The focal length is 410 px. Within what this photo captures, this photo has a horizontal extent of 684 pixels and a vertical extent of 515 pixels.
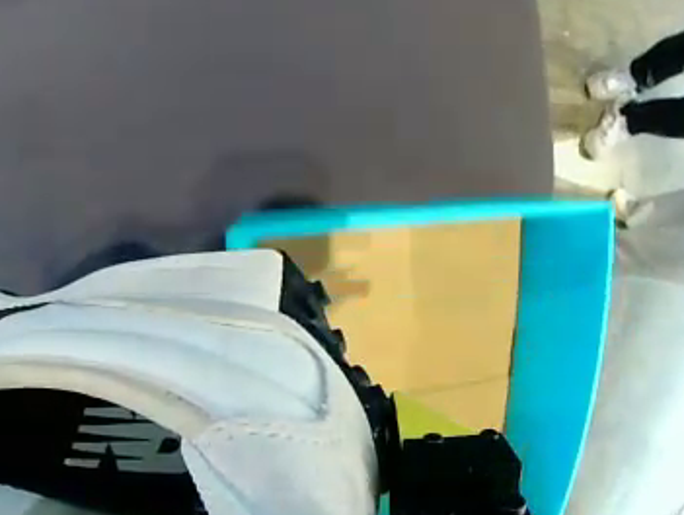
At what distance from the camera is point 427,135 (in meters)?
0.39

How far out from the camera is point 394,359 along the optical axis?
427 mm

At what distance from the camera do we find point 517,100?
15.74 inches

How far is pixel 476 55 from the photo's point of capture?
1.262ft

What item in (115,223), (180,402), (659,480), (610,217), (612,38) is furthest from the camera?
(659,480)

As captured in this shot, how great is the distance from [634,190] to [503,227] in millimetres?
1386

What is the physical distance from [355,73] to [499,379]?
380 mm

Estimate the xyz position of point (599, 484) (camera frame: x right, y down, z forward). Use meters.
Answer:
(1.377, 1.261, 1.661)

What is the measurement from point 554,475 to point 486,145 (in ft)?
1.22

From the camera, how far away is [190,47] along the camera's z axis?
34.5 cm

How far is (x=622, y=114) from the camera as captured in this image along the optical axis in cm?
117.1

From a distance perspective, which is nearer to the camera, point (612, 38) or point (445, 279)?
point (445, 279)

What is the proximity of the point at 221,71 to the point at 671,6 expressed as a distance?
7.006 ft

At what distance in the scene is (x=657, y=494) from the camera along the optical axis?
6.058ft

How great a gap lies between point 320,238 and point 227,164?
0.12 metres

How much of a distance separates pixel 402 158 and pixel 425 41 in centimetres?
12.8

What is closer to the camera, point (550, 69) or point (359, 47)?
point (359, 47)

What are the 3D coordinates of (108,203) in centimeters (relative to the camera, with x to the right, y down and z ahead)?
(-23.5, -5.2, 36.2)

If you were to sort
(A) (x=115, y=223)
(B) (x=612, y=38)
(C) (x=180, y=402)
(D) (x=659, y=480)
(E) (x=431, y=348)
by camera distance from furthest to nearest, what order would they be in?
(D) (x=659, y=480) > (B) (x=612, y=38) > (E) (x=431, y=348) > (A) (x=115, y=223) > (C) (x=180, y=402)

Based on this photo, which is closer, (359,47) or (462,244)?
(359,47)

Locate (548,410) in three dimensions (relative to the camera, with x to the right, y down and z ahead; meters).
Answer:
(0.220, 0.167, 0.380)

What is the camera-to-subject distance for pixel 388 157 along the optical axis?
39.3 cm

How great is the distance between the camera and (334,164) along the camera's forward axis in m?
0.39
